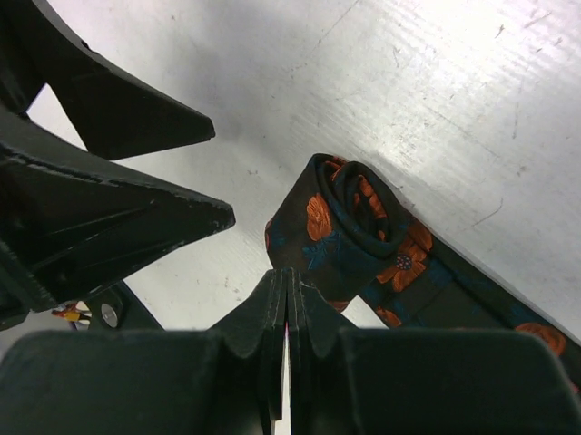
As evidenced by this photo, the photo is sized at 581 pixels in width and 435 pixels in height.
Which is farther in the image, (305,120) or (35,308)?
(305,120)

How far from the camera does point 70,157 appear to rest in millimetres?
121

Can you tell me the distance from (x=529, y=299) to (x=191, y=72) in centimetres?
25.7

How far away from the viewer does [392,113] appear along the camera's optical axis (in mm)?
192

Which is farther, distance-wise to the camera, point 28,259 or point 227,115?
point 227,115

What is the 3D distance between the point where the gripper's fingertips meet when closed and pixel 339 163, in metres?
0.080

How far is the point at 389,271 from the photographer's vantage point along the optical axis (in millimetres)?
199

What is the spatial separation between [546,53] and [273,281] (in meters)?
0.150

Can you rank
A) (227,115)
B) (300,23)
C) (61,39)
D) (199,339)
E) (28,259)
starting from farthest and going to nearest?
(227,115) > (300,23) > (61,39) > (28,259) > (199,339)

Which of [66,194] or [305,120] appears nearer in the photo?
[66,194]

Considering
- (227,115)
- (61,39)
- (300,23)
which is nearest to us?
(61,39)

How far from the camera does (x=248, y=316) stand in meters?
0.089

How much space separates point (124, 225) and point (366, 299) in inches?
5.63

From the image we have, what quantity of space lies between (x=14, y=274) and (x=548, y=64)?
0.744 ft

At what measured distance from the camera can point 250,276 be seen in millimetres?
282

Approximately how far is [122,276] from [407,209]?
0.488ft

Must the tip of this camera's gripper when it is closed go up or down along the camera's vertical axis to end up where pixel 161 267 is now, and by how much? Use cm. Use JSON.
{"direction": "down", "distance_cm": 3.1}

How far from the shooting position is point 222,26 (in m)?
0.236

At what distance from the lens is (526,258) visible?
175mm

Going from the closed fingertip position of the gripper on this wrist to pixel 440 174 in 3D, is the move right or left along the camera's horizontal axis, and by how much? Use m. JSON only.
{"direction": "right", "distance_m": 0.083}

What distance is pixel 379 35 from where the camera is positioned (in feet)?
0.609

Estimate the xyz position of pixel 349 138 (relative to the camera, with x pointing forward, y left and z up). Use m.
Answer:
(0.208, -0.036, 0.046)

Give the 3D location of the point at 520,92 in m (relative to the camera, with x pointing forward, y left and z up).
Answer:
(0.159, -0.105, 0.056)

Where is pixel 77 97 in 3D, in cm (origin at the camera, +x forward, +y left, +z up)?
(19.4, 11.6, 6.5)

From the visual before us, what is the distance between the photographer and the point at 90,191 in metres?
0.129

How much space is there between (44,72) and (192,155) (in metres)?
0.114

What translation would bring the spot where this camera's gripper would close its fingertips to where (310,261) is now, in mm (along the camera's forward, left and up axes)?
(30, -14, -4)
